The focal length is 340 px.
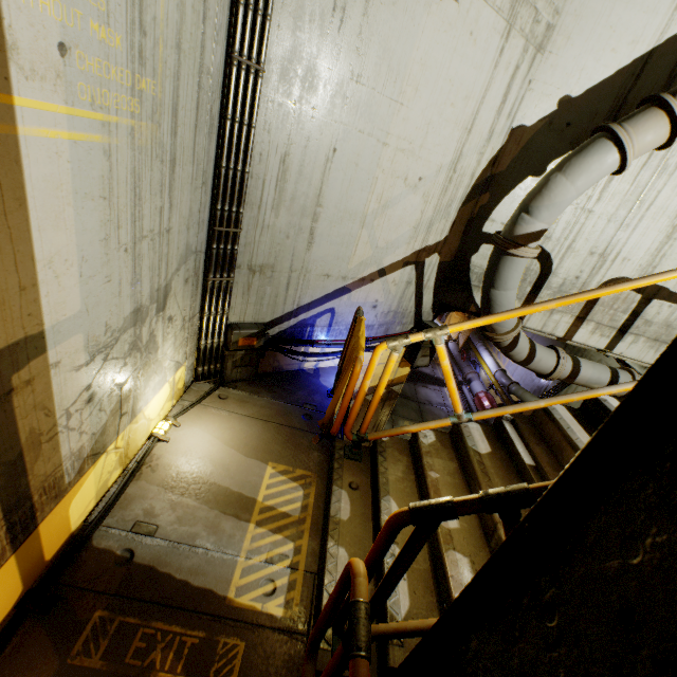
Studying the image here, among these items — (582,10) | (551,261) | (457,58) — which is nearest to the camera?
(457,58)

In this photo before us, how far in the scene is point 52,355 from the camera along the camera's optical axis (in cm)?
186

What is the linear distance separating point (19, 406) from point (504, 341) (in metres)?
5.77

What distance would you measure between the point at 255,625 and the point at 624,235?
712cm

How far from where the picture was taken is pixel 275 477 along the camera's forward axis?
348cm

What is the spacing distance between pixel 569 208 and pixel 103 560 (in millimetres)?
7133

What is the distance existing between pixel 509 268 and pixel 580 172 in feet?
4.31

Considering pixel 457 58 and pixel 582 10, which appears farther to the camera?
pixel 582 10

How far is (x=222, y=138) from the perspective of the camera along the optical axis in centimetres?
311

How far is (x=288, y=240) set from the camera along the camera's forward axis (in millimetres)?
4078

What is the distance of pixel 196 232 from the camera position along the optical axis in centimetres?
325

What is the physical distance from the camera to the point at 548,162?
5.10 m

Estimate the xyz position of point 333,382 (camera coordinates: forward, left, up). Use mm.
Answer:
(5250, 74, -681)

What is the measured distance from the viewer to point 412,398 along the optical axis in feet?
54.4

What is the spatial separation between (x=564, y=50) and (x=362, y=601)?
652cm

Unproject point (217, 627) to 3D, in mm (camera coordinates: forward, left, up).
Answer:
(2322, 831, -1985)

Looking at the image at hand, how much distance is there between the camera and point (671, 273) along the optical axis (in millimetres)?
2648

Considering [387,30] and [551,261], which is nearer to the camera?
[387,30]

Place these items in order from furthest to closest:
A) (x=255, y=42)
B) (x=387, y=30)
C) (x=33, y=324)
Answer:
(x=387, y=30) → (x=255, y=42) → (x=33, y=324)

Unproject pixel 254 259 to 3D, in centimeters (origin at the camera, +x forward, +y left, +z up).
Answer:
(399, 99, 93)

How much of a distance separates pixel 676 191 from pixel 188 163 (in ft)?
22.6

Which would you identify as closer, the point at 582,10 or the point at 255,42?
the point at 255,42

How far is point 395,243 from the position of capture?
4.97 m
